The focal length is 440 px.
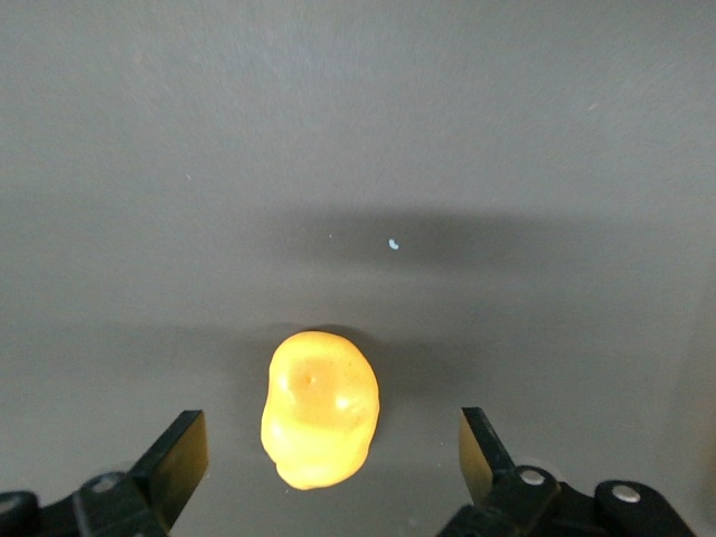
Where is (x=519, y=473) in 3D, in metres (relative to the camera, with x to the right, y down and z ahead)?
(0.040, 0.050, 0.108)

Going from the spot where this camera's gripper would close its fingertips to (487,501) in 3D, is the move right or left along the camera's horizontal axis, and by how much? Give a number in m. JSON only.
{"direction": "right", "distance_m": 0.039}

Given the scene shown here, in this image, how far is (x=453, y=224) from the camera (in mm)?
246

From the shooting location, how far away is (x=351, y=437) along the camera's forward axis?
0.23 meters

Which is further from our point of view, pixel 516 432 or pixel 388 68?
pixel 516 432

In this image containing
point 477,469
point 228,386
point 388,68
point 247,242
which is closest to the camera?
point 477,469

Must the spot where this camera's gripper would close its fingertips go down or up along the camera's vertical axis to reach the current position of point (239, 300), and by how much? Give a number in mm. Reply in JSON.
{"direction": "up", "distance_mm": 46}

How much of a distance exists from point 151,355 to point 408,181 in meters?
0.19

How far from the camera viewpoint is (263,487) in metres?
0.30

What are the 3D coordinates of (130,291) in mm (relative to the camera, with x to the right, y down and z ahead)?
(-136, 11, 254)

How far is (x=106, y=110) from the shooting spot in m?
0.23

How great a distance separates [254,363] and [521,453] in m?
0.19

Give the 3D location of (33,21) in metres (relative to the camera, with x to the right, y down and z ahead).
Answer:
(-0.162, -0.124, 0.213)

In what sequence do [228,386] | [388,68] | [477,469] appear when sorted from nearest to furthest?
[477,469], [388,68], [228,386]

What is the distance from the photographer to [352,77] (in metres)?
0.22

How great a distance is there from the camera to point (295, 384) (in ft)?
0.75

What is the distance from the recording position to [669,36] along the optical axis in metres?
0.22

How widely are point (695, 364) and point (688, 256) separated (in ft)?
0.24

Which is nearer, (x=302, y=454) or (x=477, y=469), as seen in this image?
(x=477, y=469)

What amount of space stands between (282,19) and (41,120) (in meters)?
0.14

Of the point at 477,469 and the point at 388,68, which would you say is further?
the point at 388,68

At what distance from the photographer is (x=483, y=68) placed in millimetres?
222

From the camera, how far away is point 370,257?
25.1 centimetres

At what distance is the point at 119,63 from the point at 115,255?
10.3 centimetres

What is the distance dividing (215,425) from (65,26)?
238mm

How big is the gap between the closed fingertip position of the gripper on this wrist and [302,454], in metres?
0.08

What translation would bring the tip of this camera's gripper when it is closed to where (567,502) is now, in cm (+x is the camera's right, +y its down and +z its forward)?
(5.9, -0.8, -6.2)
